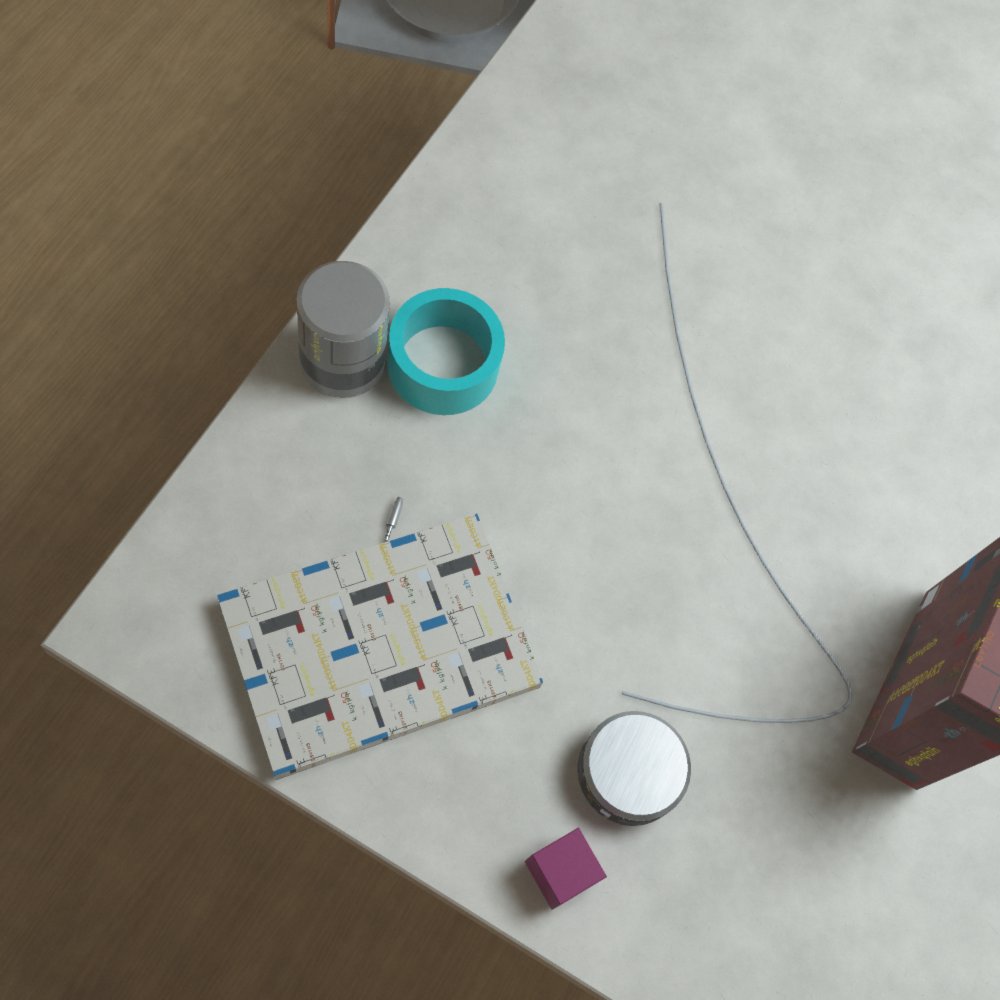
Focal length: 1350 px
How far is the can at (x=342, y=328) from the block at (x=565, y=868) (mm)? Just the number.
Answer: 448
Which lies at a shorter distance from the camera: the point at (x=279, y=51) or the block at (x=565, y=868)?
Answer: block at (x=565, y=868)
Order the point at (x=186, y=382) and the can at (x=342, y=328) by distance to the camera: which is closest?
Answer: can at (x=342, y=328)
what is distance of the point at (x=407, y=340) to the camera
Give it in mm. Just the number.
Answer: 1190
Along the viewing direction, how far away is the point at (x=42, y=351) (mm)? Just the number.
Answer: 1937
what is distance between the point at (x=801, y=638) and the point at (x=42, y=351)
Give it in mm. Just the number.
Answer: 1257
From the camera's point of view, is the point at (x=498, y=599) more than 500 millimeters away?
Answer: Yes.
